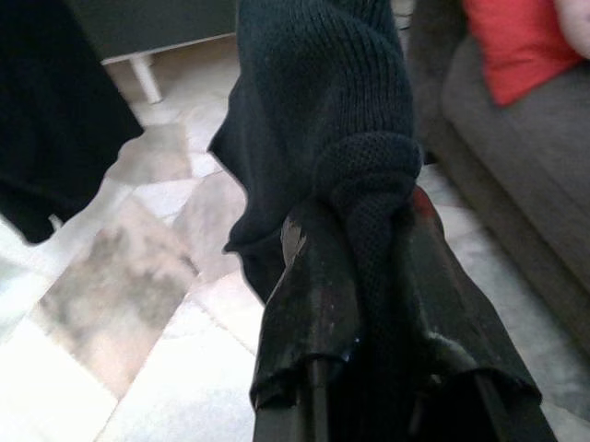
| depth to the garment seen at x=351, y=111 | 2.9 in |
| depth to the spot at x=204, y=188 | 40.0 in |
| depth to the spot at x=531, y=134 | 22.7 in |
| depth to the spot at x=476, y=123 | 26.9 in |
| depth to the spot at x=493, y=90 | 24.1 in |
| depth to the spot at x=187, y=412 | 27.3 in |
